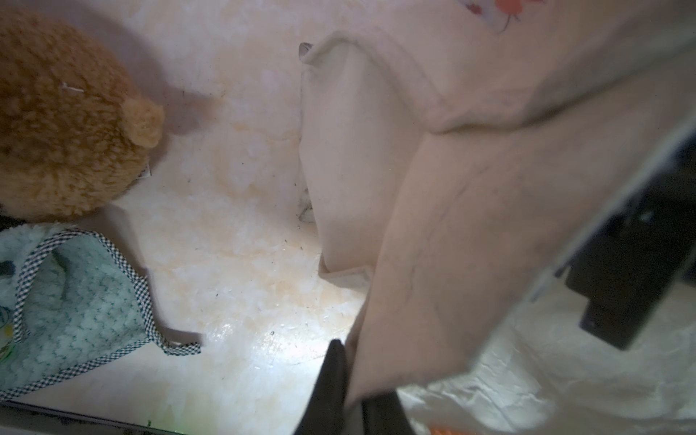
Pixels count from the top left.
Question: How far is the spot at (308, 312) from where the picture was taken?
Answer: About 0.228 m

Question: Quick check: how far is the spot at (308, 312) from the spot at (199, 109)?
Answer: About 0.200 m

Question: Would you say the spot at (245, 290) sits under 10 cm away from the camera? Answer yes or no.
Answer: No

